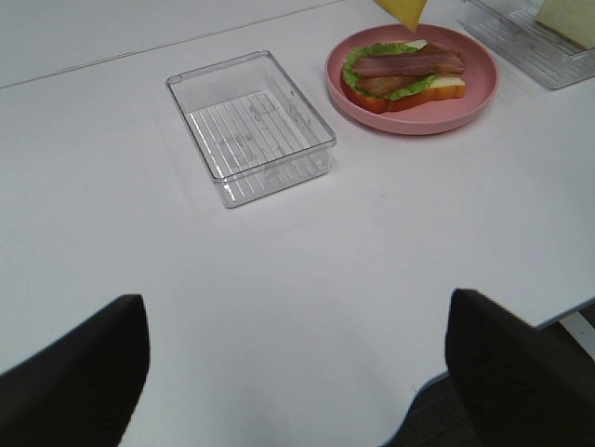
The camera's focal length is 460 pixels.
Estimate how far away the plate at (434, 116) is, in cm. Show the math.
True span ≈ 20.3 cm
Edges: (326, 79), (497, 79)
Span in the image = 497 - 326 = 171 px
Distance = focal length × true span / span in the image = 460 × 20.3 / 171 = 54.6 cm
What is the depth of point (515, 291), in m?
0.399
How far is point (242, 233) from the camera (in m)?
0.451
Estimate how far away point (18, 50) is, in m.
0.686
